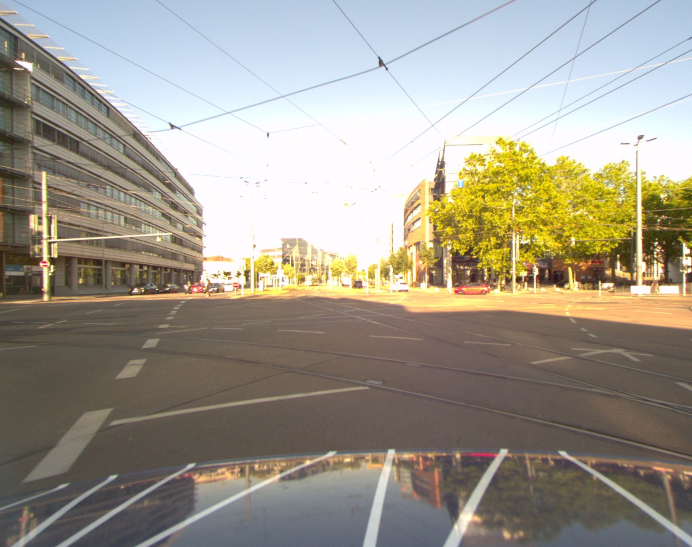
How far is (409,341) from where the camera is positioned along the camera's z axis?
8926 millimetres

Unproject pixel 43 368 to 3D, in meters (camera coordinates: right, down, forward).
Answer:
(-5.80, 1.86, 7.39)

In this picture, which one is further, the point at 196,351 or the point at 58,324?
the point at 58,324

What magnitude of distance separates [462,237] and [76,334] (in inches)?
1646

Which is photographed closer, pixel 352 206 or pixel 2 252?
pixel 352 206

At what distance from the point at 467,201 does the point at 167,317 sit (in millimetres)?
36228

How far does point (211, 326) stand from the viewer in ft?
39.0

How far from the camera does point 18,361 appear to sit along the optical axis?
26.4ft

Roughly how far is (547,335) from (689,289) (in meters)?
32.9

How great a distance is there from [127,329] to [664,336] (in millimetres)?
17275

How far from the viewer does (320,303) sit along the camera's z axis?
2419 cm

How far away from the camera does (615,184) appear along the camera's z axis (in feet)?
150

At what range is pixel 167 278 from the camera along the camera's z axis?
6949cm

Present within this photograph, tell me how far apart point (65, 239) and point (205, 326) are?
29596mm

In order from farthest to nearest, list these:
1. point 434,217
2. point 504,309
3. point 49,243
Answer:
point 434,217
point 49,243
point 504,309

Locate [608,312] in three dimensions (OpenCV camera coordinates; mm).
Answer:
(12675, 1878, 14288)

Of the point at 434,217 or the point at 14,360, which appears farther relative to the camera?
the point at 434,217

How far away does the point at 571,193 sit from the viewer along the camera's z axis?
141 feet

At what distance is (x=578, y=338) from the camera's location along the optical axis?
8.53 m

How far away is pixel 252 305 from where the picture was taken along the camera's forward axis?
23.6m

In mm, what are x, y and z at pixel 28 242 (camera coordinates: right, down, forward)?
(-28758, -2775, 35494)

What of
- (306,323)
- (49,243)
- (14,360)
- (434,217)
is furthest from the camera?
(434,217)

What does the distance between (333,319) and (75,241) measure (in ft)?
128
